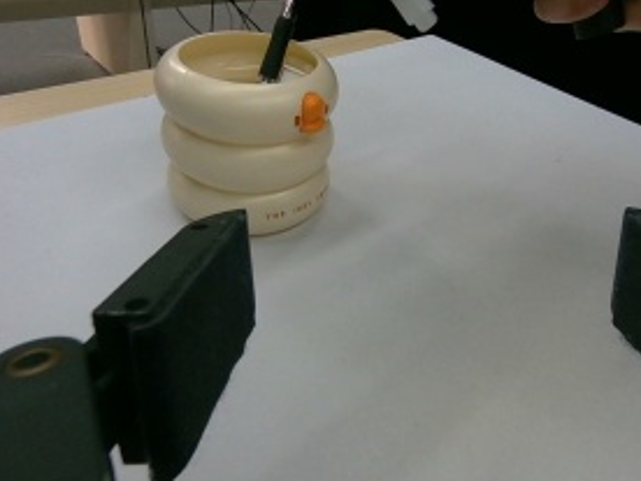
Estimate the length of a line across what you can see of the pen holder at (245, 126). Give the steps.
Real span ≈ 9.6 cm
Edge pixels: (161, 133), (330, 133)
Span in the image = 330 - 161 = 169 px
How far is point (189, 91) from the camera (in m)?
0.259
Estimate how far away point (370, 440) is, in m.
0.219
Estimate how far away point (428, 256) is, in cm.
32.4
